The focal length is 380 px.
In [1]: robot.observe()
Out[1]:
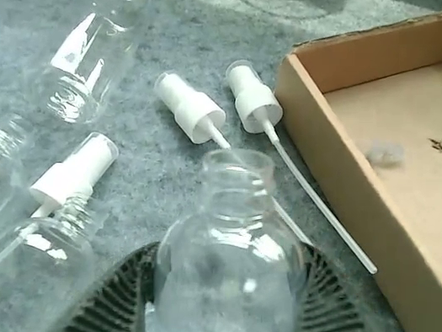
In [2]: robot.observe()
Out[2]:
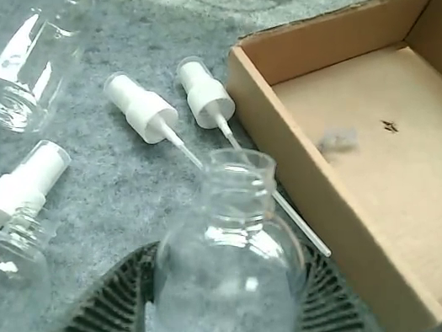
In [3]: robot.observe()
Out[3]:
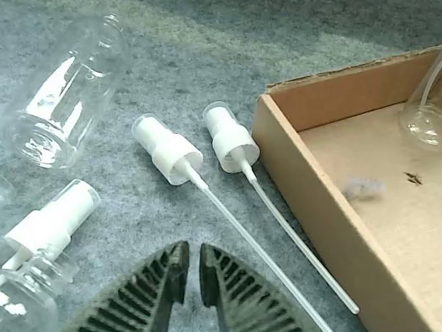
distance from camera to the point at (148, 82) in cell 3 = 253 millimetres
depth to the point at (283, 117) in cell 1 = 213 millimetres
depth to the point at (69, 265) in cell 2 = 169 millimetres
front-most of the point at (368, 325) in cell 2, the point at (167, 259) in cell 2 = The point at (368, 325) in cell 2
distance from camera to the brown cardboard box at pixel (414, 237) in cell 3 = 200 millimetres
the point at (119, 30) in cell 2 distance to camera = 251 millimetres
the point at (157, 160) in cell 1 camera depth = 201 millimetres
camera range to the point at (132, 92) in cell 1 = 224 millimetres
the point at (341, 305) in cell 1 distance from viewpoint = 93 millimetres
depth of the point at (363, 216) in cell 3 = 205 millimetres
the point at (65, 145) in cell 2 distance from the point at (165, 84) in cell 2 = 68 millimetres
